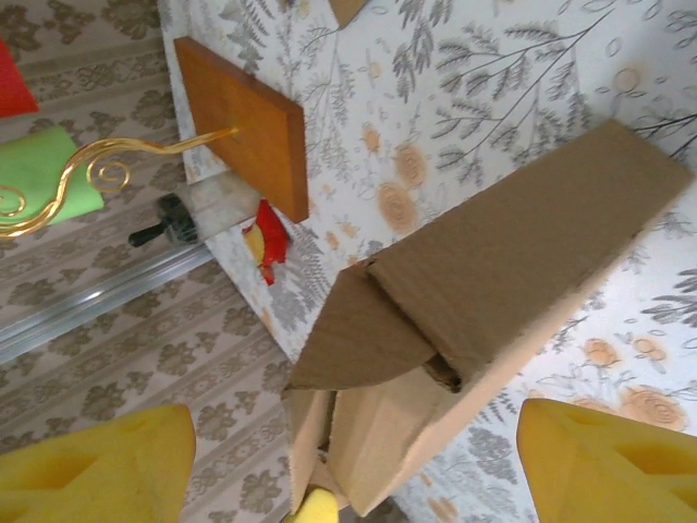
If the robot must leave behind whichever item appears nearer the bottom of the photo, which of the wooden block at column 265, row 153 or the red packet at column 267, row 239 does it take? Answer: the wooden block
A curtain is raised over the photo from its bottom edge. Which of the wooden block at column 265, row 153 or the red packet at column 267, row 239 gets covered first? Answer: the red packet
